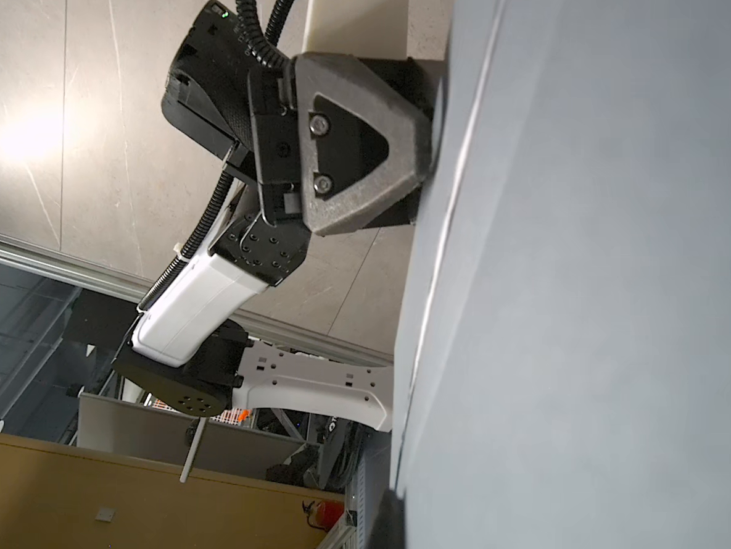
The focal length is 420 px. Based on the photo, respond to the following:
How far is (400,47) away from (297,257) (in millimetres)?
178

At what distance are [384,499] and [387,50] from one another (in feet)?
0.516

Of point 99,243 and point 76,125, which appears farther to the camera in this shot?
point 99,243

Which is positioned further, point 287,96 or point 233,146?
point 233,146

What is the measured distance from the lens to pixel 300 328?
0.904 metres

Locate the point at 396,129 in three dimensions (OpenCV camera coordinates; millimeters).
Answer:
(11, -45, 138)

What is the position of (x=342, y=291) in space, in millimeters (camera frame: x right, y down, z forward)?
(-43, 31, 844)

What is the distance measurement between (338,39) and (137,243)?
715 millimetres

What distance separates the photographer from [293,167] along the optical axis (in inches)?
7.38

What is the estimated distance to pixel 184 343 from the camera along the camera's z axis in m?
0.396

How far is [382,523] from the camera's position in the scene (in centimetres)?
7.9

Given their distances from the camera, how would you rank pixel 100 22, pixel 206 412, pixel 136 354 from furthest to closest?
1. pixel 100 22
2. pixel 206 412
3. pixel 136 354

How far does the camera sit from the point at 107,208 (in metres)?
0.737

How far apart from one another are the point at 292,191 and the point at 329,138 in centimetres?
3.8

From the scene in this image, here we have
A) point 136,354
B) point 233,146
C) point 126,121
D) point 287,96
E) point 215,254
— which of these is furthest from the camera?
point 126,121

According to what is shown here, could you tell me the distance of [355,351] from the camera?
0.916 metres

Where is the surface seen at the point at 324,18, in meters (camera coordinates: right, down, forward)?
(-0.015, -0.096, 0.168)

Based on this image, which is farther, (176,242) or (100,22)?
(176,242)

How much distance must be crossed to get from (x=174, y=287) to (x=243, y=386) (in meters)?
0.135

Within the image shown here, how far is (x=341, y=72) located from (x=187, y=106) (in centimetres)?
12.5

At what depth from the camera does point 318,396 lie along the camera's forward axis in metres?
0.473

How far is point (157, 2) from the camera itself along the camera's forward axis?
1.852 feet

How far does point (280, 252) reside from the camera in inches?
12.36
